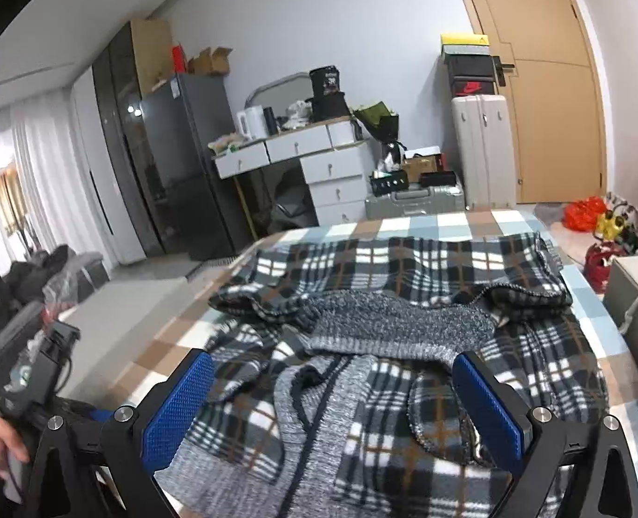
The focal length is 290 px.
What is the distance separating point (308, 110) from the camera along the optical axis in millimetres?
1613

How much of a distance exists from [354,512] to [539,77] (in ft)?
7.53

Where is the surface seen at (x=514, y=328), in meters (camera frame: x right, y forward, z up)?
(0.211, 0.253, -0.074)

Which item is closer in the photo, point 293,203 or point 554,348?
point 554,348

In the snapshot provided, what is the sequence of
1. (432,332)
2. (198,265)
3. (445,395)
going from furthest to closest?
(198,265)
(432,332)
(445,395)

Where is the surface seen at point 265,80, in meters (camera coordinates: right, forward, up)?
(-0.435, 1.911, 1.394)

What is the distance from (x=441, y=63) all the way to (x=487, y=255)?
1.80m

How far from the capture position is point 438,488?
0.14 metres

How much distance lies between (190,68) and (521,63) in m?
2.54

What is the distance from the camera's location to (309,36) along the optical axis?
1641 mm

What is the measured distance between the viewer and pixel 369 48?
1.57m

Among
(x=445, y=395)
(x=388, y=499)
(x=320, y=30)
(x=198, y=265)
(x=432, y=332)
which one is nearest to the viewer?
(x=388, y=499)

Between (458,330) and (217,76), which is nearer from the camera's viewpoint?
(458,330)

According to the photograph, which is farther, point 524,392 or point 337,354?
point 337,354

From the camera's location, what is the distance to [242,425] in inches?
8.77

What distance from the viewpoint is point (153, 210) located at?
2384 mm

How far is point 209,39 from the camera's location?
72.35 inches

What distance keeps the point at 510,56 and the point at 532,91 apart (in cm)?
28.2

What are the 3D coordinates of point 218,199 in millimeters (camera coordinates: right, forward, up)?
(-732, 1983, 433)

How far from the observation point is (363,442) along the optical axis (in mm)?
198

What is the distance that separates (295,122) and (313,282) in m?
1.50

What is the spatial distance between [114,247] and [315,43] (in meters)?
3.07

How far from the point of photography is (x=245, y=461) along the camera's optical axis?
192mm
